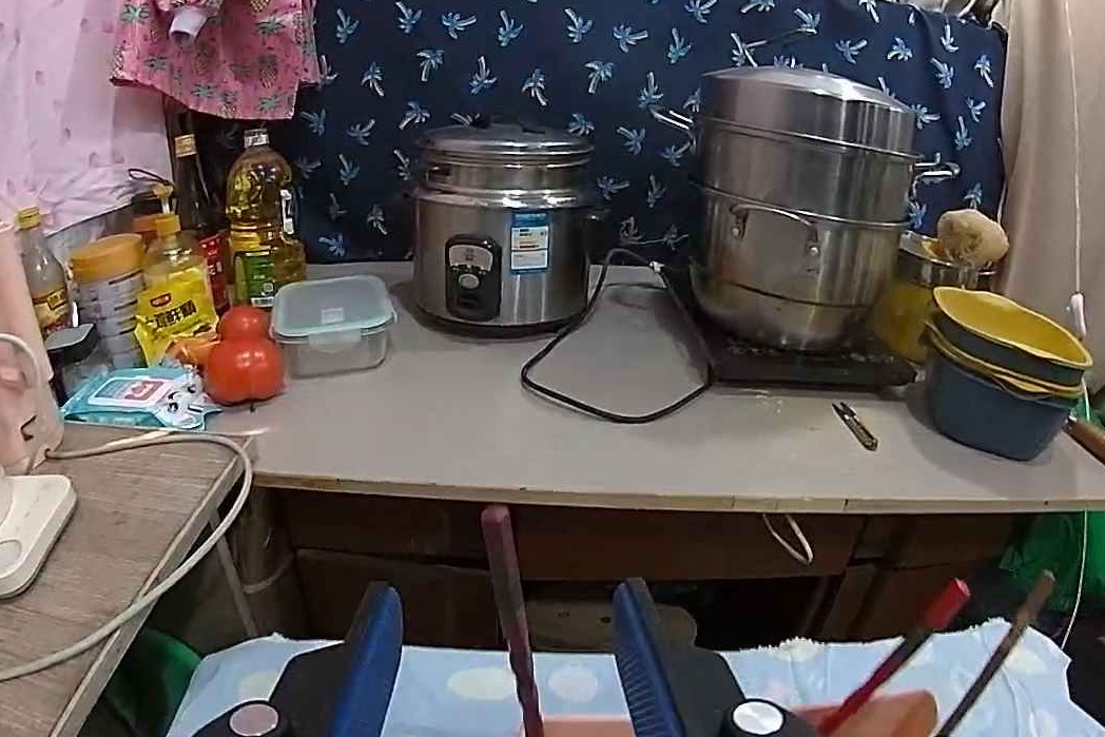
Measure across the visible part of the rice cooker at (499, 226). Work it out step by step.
Real size ~ 22.2 cm
Edge pixels: (416, 224), (590, 230)
Apparent size = sqrt((590 - 416)**2 + (230 - 224)**2) = 174 px
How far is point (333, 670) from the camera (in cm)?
9.2
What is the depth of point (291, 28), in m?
0.806
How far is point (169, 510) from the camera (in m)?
0.480
